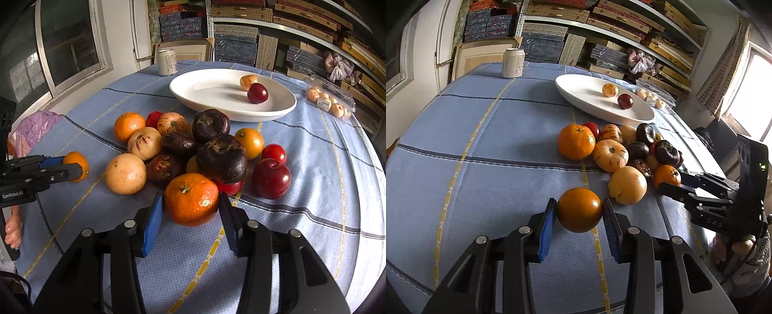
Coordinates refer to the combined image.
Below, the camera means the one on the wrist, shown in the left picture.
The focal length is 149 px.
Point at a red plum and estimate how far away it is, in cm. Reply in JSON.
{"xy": [257, 93], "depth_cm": 23.1}
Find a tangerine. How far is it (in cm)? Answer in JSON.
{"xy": [192, 200], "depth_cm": 10.2}
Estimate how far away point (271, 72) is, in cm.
44.3
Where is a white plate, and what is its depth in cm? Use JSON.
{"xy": [212, 94], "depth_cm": 28.9}
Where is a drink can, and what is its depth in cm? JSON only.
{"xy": [167, 62], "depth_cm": 39.8}
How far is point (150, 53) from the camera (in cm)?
129.2
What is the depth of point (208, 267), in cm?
9.7
